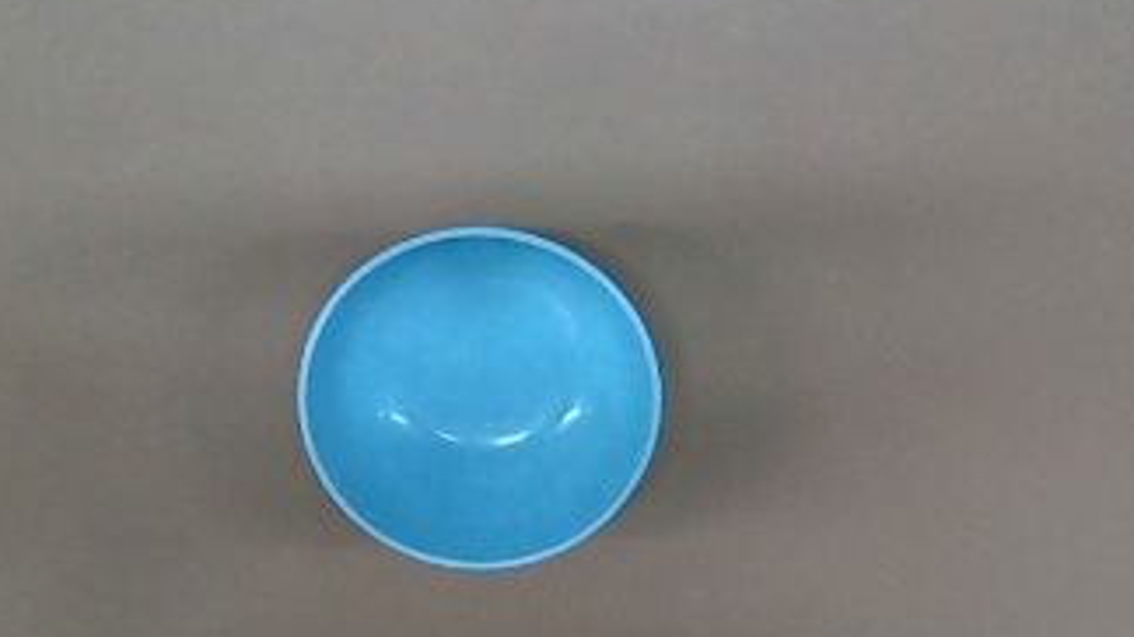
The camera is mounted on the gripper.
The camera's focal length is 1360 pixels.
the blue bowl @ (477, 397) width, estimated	14 centimetres
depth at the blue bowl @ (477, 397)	55 centimetres
